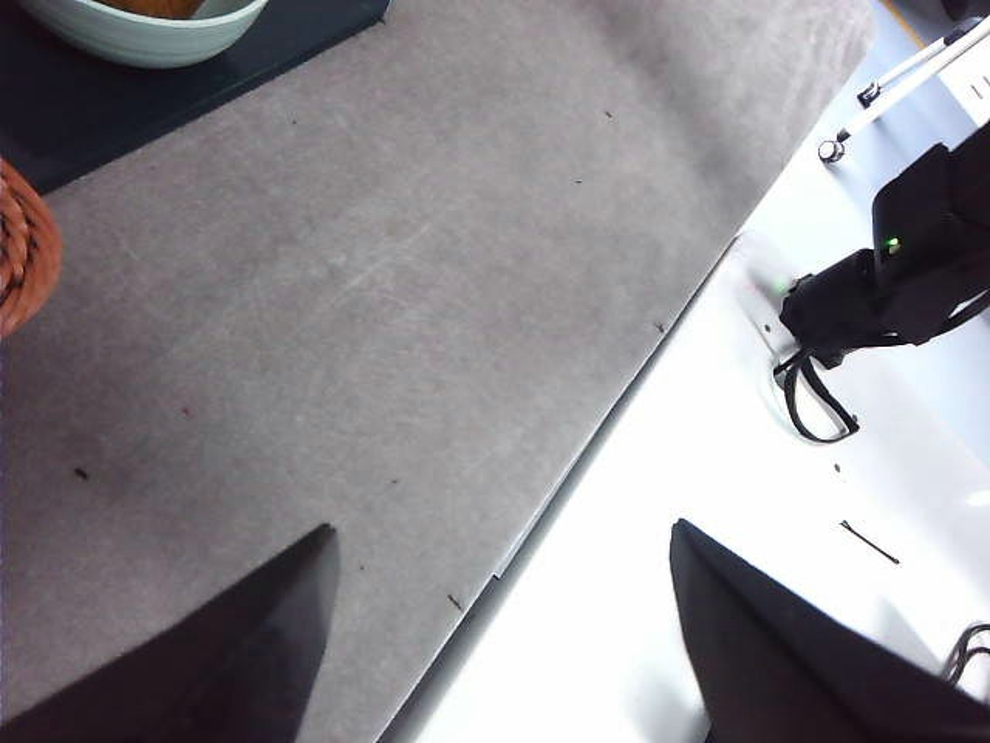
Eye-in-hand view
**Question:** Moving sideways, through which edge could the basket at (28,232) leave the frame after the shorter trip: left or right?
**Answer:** left

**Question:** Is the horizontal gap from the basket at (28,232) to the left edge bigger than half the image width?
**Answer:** no

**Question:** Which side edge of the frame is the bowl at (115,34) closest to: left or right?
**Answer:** left

